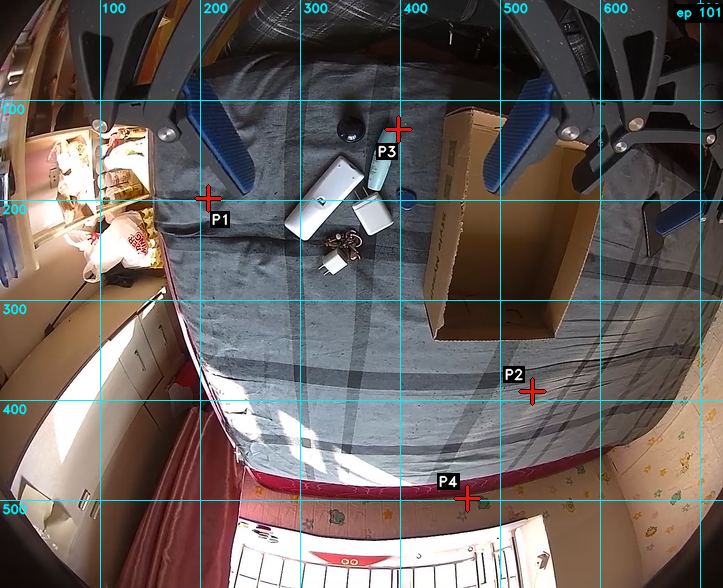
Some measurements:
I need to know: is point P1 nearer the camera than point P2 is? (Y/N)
Y

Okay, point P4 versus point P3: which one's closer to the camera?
Point P3, I think.

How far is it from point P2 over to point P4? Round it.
I'd say 0.87 meters.

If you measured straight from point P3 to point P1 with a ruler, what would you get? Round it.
My estimate is 0.30 meters.

